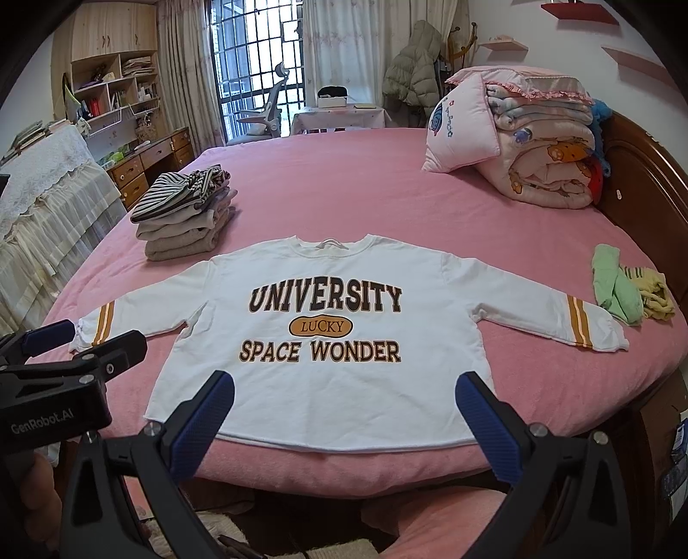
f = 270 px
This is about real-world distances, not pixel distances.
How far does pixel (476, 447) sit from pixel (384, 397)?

14.0 centimeters.

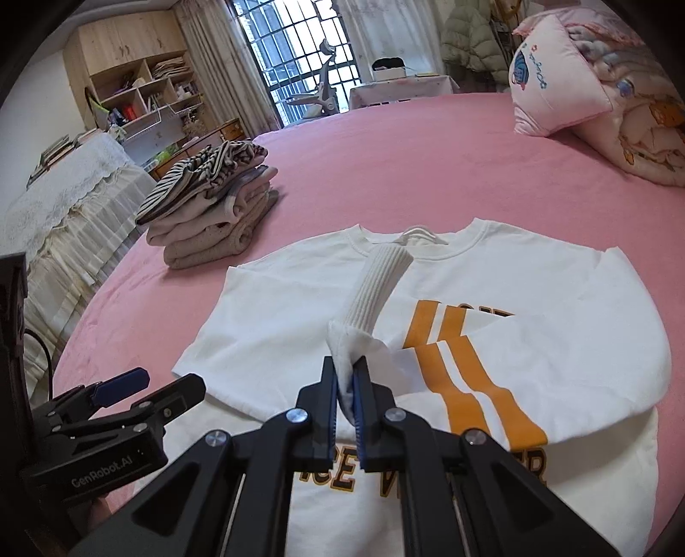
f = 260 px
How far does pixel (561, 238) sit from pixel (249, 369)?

41.8 centimeters.

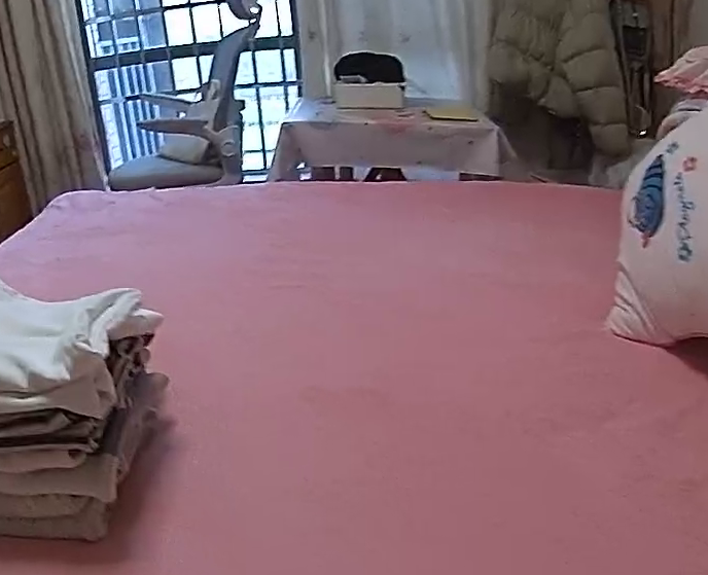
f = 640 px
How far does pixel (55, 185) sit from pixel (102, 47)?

67.5 centimeters.

